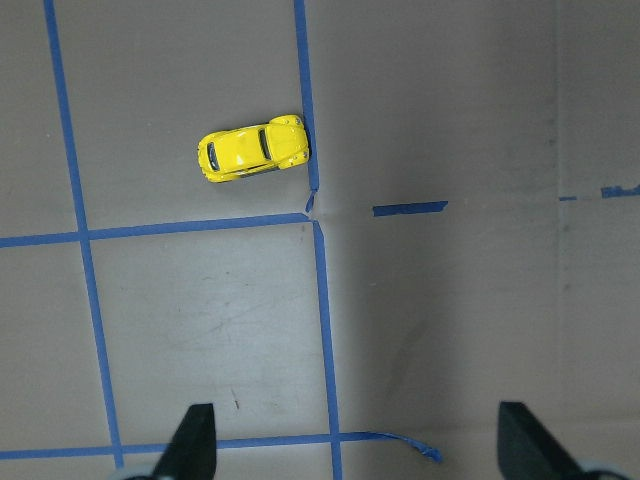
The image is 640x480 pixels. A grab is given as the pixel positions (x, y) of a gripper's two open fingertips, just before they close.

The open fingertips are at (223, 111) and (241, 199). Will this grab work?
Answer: Yes

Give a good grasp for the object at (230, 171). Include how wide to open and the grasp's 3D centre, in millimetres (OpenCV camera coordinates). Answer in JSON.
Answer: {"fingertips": [[246, 119], [262, 184]], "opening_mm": 64, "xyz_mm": [-68, -85, 450]}

